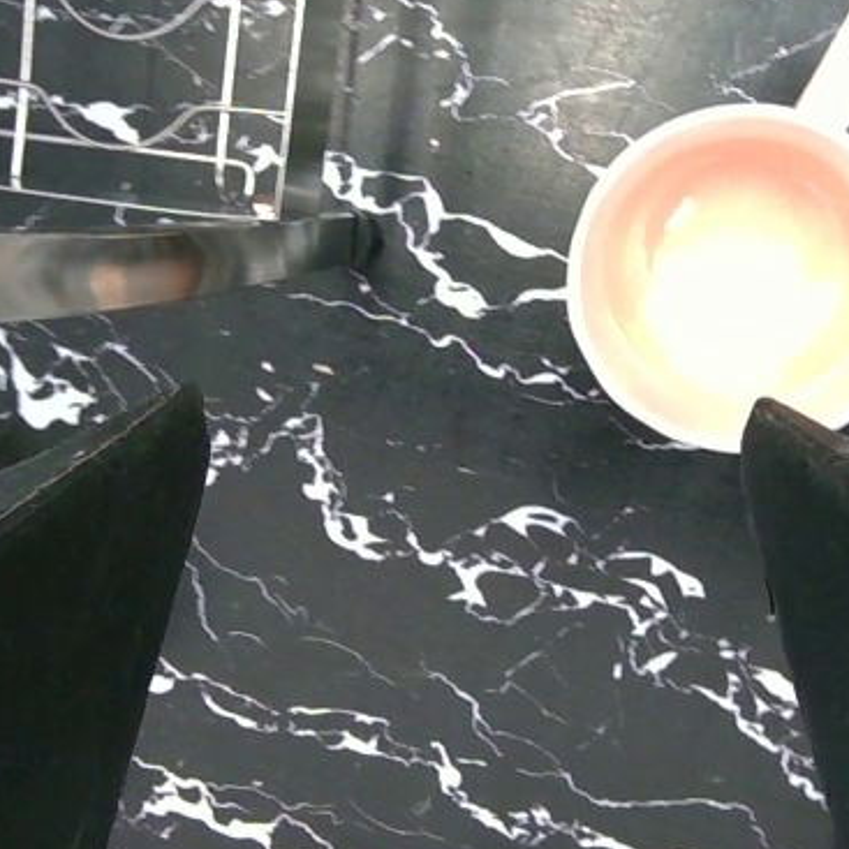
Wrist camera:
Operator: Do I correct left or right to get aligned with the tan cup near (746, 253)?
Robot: Right
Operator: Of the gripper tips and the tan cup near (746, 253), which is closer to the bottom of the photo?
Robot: The gripper tips
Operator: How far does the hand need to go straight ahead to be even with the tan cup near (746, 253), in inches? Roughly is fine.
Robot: 5 inches
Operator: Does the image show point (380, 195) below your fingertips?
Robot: No
